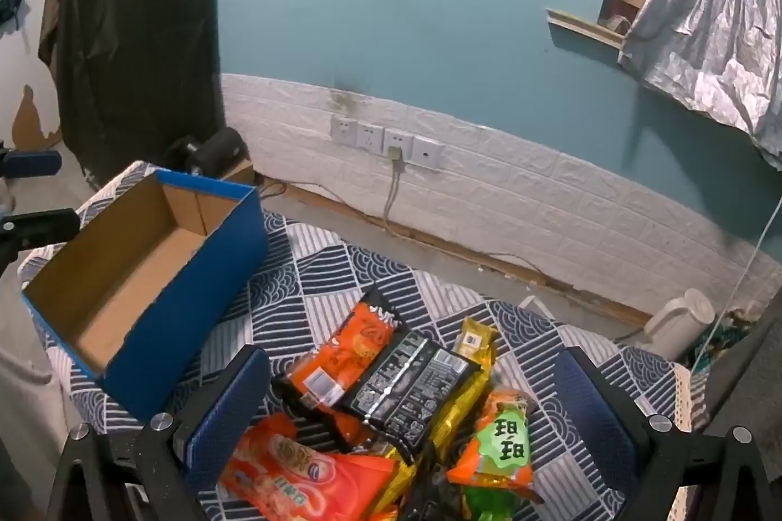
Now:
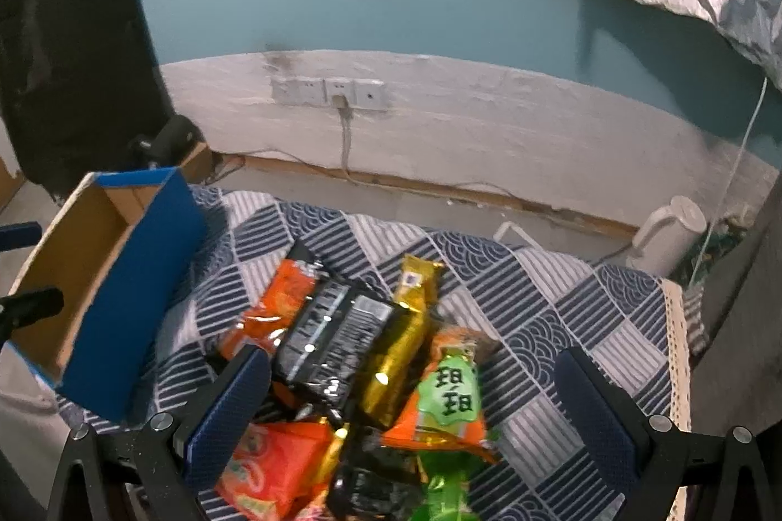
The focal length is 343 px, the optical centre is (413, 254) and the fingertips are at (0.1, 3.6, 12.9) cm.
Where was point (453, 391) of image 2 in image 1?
[509, 440]
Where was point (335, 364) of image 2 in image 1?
[414, 407]
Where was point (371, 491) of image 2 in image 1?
out of view
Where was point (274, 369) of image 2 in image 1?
[349, 404]
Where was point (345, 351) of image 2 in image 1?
[425, 396]
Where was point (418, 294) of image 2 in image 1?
[485, 355]
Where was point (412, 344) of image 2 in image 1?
[474, 397]
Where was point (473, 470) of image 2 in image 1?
[514, 510]
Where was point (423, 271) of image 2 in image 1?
[482, 333]
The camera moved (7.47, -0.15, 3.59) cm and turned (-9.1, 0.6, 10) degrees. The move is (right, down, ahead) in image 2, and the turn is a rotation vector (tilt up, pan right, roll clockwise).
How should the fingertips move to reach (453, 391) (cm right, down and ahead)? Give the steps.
Match in image 1: (509, 440)
Lens distortion: too large to triangulate
Estimated depth ≈ 24.8 cm
Right of the camera ≈ 3.1 cm
Down from the camera ≈ 10.6 cm
Offset = (right, down, depth) - fingertips = (3.1, 10.6, 24.8) - (0.1, 3.6, 12.9) = (3.0, 7.0, 11.9) cm
Would closing now pinch that exact spot? no
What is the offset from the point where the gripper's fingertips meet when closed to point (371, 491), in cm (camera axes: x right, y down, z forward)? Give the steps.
Match in image 1: out of view, so can't triangulate
Estimated depth ≈ 19.6 cm
Right of the camera ≈ -2.9 cm
Down from the camera ≈ 16.6 cm
Offset = (right, down, depth) - fingertips = (-2.9, 16.6, 19.6) - (0.1, 3.6, 12.9) = (-3.0, 13.0, 6.7) cm
Would closing now pinch that exact spot? no
